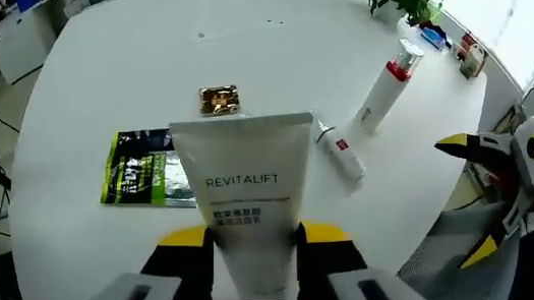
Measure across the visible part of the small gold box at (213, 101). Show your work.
Physical size ≈ 6.2 cm
Edges: (200, 103), (238, 98)
Size in pixels = √((238 − 200)² + (103 − 98)²) = 38 px
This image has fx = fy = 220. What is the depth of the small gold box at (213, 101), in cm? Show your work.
Distance = focal length × physical size ÷ size in pixels = 220 × 6.2 ÷ 38 = 35.9 cm
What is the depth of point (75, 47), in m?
0.45
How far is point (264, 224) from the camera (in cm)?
9.4
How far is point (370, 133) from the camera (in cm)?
33.7
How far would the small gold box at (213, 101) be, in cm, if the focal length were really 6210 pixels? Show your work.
Distance = focal length × physical size ÷ size in pixels = 6210 × 6.2 ÷ 38 = 1013.2 cm
